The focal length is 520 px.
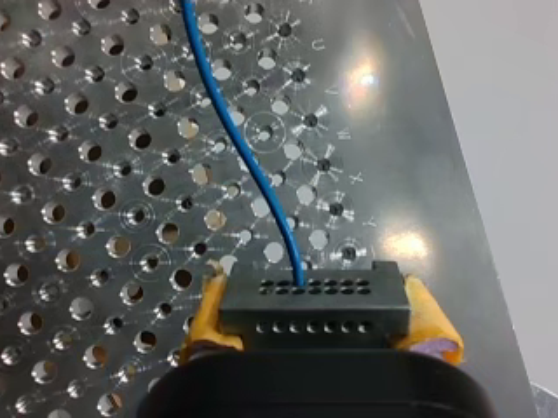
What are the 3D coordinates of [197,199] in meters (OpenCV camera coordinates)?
(-0.034, -0.004, 0.220)

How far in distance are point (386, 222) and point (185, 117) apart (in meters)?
0.10

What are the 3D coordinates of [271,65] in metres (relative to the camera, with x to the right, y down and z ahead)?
(-0.003, -0.062, 0.228)

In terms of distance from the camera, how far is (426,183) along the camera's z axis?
0.746 ft

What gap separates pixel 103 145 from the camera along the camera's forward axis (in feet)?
0.72

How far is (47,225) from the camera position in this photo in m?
0.21

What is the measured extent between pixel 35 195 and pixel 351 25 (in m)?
0.15

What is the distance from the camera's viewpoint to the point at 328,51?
228 mm

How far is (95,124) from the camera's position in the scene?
219 mm

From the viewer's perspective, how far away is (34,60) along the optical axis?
219mm

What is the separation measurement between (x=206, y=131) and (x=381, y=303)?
0.14 meters

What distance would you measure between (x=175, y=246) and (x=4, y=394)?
86 millimetres

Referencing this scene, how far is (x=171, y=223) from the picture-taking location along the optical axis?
21.8cm

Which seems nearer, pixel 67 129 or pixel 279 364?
pixel 279 364

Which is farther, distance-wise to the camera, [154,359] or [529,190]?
[529,190]

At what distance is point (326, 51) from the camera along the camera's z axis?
228mm

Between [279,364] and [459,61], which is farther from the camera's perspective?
[459,61]

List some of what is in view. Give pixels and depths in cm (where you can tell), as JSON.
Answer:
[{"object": "perforated table", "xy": [65, 175], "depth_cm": 21.7}, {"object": "black connector", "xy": [313, 305], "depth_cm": 10.4}, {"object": "blue cable", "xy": [253, 168]}]
